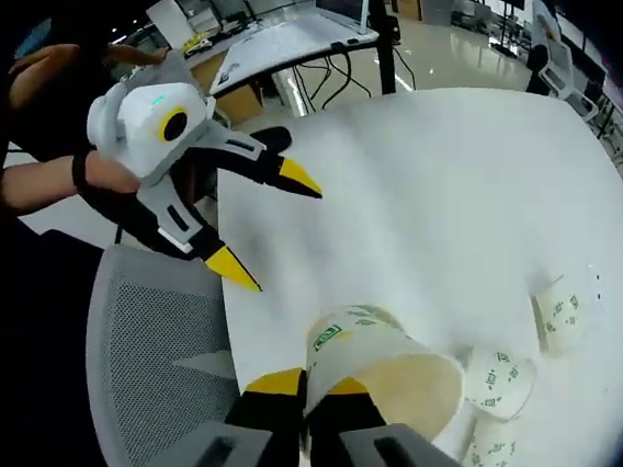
### What is the true 3D distance from point 256,350 to point 398,70?
234.4 cm.

### What is the true 3D distance from point 290,207 to point 252,268?
9.8 cm.

### What is the true 3D distance from point 400,214 to point 318,231?
10.8 cm.

### Along the viewing direction, how far away is point 400,214?
27.3 cm.

### Is point 256,350 or point 252,268 the nearer one?
Point 256,350.

### Tell me the distance from the viewpoint to point 290,207.
31.9 cm.

